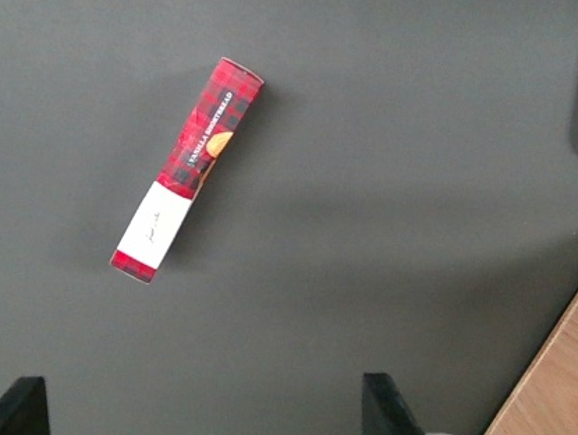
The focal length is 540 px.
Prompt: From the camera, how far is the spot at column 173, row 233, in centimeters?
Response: ~49.3 cm

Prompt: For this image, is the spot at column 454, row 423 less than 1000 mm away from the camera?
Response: yes

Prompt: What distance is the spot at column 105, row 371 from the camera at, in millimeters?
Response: ~598 mm

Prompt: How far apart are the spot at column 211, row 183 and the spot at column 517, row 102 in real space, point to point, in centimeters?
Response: ~32.5 cm

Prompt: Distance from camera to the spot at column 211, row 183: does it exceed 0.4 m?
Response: yes

